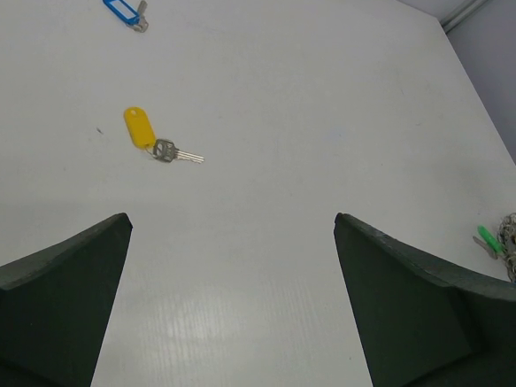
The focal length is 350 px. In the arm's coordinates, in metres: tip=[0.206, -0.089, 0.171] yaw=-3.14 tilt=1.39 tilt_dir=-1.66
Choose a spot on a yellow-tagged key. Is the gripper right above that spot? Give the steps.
Yellow-tagged key: pixel (137, 121)
Where the gripper would land: (144, 287)
Error right in the picture ≈ -0.028 m
Error up in the picture ≈ 0.155 m
Picture right, in the arm's axes = (cos(yaw), sin(yaw)) = (cos(-3.14), sin(-3.14)) = (-1.000, -0.002)
Picture up, in the arm's axes = (-sin(yaw), cos(yaw)) = (0.002, -1.000)
Move = error right · picture right + error up · picture up = -0.028 · (-1.000, -0.002) + 0.155 · (0.002, -1.000) = (0.028, -0.155) m
Target = tip + move = (0.206, -0.089) + (0.028, -0.155) = (0.234, -0.244) m
Length of the move = √(0.028² + (-0.155)²) = 0.158 m
Lined up (within 0.02 m)? 0.158 ≥ 0.02, so no
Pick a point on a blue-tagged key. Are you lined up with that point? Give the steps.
Blue-tagged key: pixel (131, 17)
Where the gripper would land: (144, 287)
Error right in the picture ≈ -0.054 m
Error up in the picture ≈ 0.291 m
Picture right, in the arm's axes = (cos(yaw), sin(yaw)) = (cos(-3.14), sin(-3.14)) = (-1.000, -0.002)
Picture up, in the arm's axes = (-sin(yaw), cos(yaw)) = (0.002, -1.000)
Move = error right · picture right + error up · picture up = -0.054 · (-1.000, -0.002) + 0.291 · (0.002, -1.000) = (0.055, -0.291) m
Target = tip + move = (0.206, -0.089) + (0.055, -0.291) = (0.261, -0.380) m
Length of the move = √(0.055² + (-0.291)²) = 0.296 m
Lined up (within 0.02 m)? 0.296 ≥ 0.02, so no
